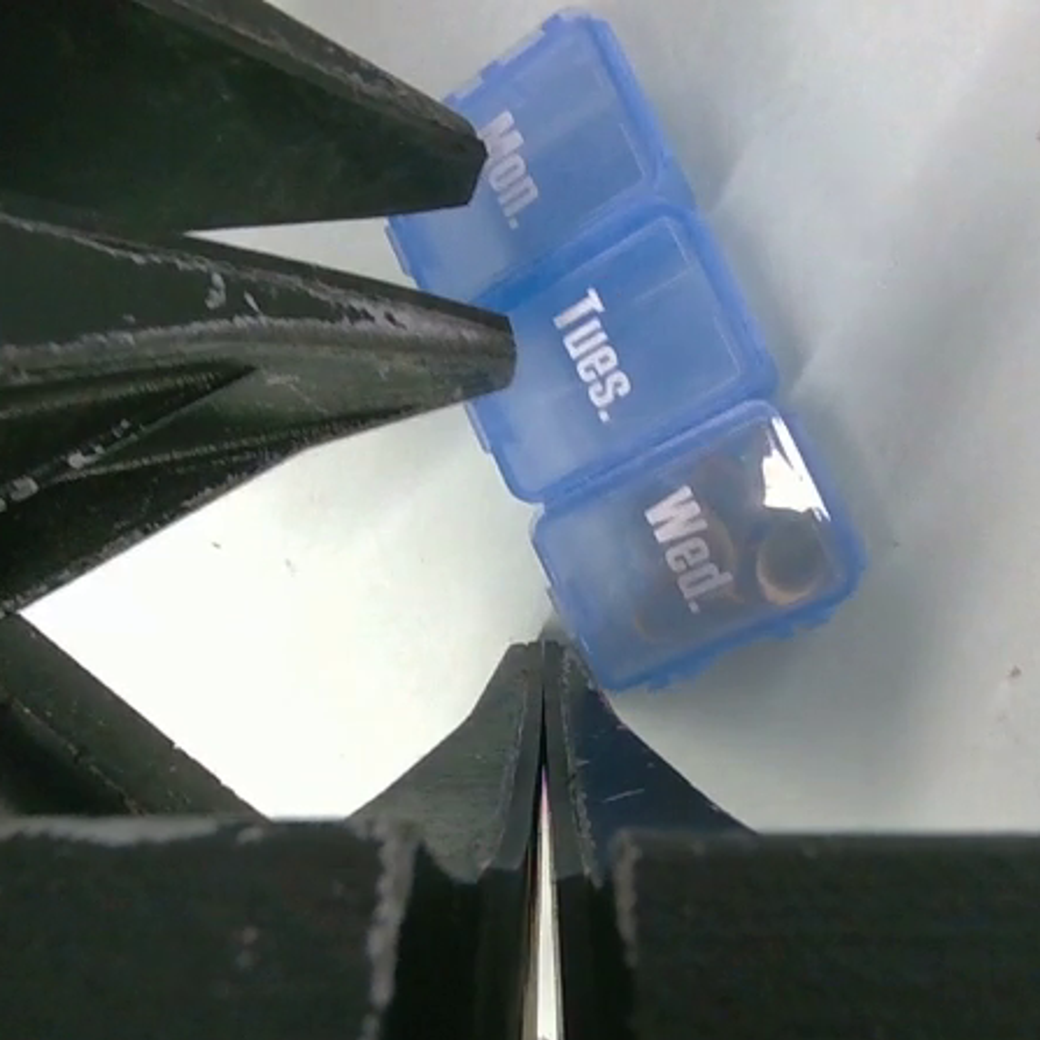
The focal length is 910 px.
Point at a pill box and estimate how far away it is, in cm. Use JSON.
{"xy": [559, 115], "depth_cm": 12.3}
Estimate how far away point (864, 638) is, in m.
0.14
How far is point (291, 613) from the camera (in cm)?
17.6
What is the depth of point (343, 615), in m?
0.17
